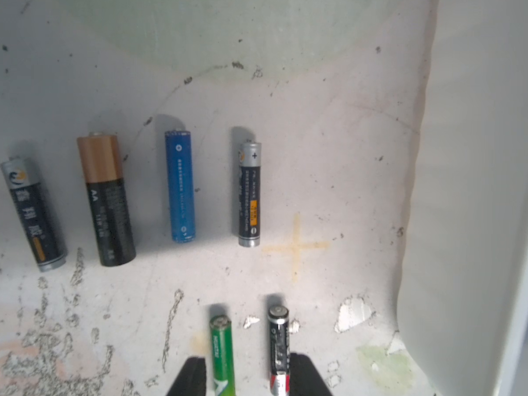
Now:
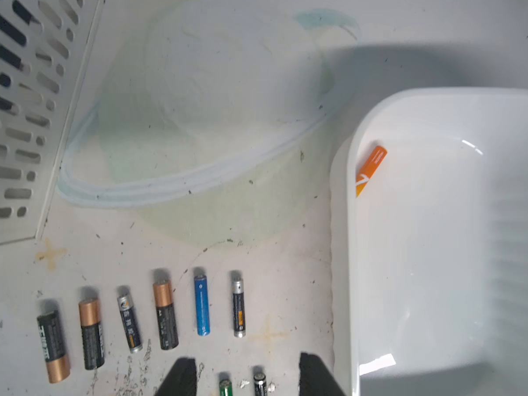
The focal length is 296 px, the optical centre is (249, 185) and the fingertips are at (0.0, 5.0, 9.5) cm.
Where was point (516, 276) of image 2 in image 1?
out of view
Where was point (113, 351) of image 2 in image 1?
[8, 268]
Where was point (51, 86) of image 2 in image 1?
out of view
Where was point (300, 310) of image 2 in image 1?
[353, 207]
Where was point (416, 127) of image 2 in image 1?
out of view
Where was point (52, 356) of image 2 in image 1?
out of view
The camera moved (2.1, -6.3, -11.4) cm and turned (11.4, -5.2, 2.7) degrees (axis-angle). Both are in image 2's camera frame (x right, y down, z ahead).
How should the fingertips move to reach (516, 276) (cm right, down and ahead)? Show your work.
Match in image 1: out of view, so can't triangulate
Depth: about 23.3 cm
Right of the camera: about 21.1 cm
Down from the camera: about 6.7 cm
Offset = (right, down, depth) - fingertips = (21.1, 6.7, 23.3) - (0.0, 5.0, 9.5) = (21.1, 1.7, 13.8) cm
Between the fingers? no
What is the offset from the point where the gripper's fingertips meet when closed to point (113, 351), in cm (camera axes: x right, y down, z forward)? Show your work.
Match in image 1: (8, 268)
Lens distortion: small
Corrected for the turn = (8, 268) rotated by (-11.4, 5.2, -2.7) degrees = (38, 339)
Disparity in x = 38 - 113 = -75 px
Pixels from centre = 38 - 249 = -211 px
Depth = (focal length * move right - pixels from centre * move ahead) / disparity = (296 * 2.1 - (-211) * (-11.4)) / (-75) = (621.6 - 2405.4) / (-75) = -1783.8 / (-75) = 23.8 cm
Right of the camera: about -10.9 cm
Down from the camera: about 12.4 cm
Offset = (right, down, depth) - fingertips = (-10.9, 12.4, 23.8) - (0.0, 5.0, 9.5) = (-10.9, 7.4, 14.3) cm
Between the fingers? no
